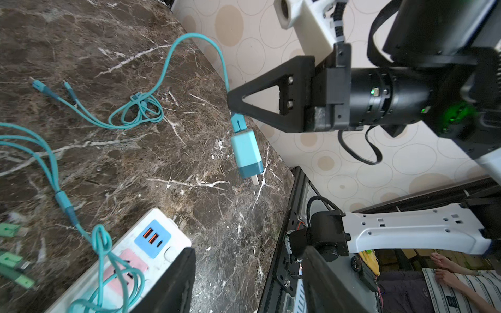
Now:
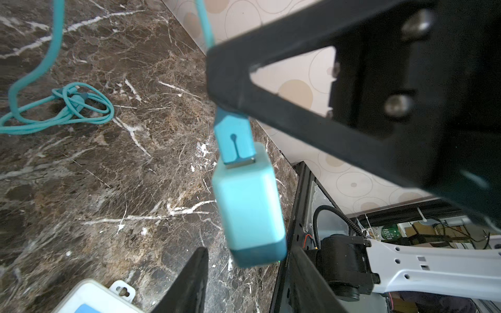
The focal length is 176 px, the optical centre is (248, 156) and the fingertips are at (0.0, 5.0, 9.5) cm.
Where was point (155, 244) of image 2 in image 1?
[188, 202]
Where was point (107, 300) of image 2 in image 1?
[166, 221]
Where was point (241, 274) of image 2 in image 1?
[247, 238]
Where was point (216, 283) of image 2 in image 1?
[229, 239]
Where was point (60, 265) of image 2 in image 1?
[135, 201]
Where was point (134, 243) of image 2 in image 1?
[176, 198]
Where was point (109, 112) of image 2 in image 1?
[160, 113]
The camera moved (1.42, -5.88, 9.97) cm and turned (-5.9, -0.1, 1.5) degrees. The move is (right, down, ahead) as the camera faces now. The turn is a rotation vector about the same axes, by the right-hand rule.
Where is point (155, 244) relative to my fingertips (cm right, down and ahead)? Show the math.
Same point in image 1: (188, 202)
Lens distortion: small
Corrected for the turn = (188, 202) rotated by (5.9, 0.1, -1.5) degrees = (191, 185)
Disparity in y = 185 - 244 = -59 px
Pixels from centre = 185 - 156 = 29 px
Depth = (focal length · move down - pixels from centre · move ahead) / disparity = (176 · (-5.88) - 29 · 9.97) / (-59) = (-1034.88 - 289.13) / (-59) = -1324.01 / (-59) = 22.4 cm
Right of the camera ≈ -11.9 cm
Down from the camera ≈ 10.6 cm
Offset = (right, down, depth) - fingertips = (-11.9, 10.6, 22.4) - (0.0, 5.0, 9.5) = (-11.9, 5.6, 12.9) cm
Between the fingers? no
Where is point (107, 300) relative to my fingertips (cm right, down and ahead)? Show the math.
Same point in image 1: (166, 221)
Lens distortion: small
Corrected for the turn = (166, 221) rotated by (5.9, 0.1, -1.5) degrees = (170, 203)
Disparity in y = 203 - 300 = -97 px
Pixels from centre = 203 - 156 = 47 px
Depth = (focal length · move down - pixels from centre · move ahead) / disparity = (176 · (-5.88) - 47 · 9.97) / (-97) = (-1034.88 - 468.59) / (-97) = -1503.47 / (-97) = 15.5 cm
Right of the camera ≈ -12.5 cm
Down from the camera ≈ 12.0 cm
Offset = (right, down, depth) - fingertips = (-12.5, 12.0, 15.5) - (0.0, 5.0, 9.5) = (-12.5, 7.0, 6.0) cm
Between the fingers? no
